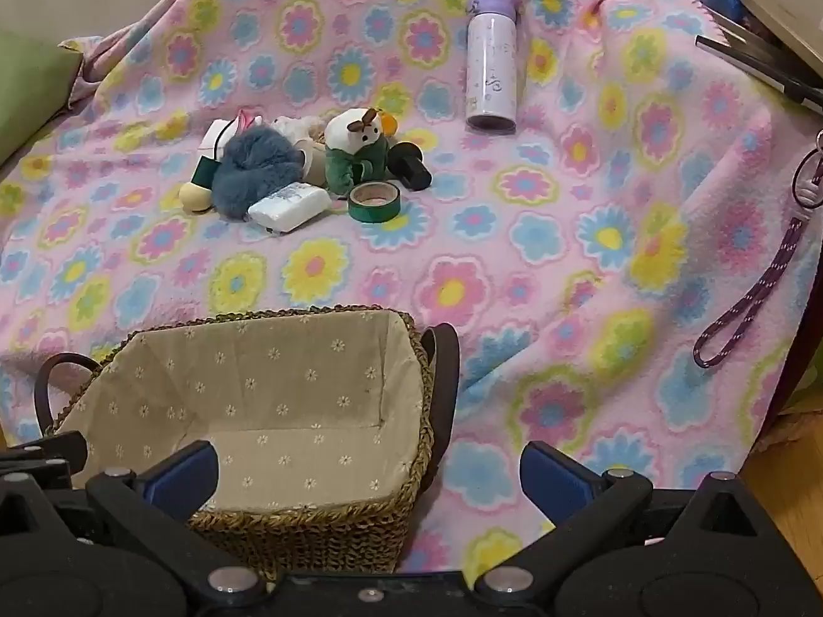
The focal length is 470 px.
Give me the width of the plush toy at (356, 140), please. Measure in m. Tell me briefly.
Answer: The estimated width of the plush toy at (356, 140) is 0.059 metres.
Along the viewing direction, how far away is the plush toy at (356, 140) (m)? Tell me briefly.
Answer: The distance between the lens and the plush toy at (356, 140) is 0.413 metres.
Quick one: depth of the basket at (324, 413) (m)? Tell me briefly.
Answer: Measured from the camera, the basket at (324, 413) is 0.368 metres away.
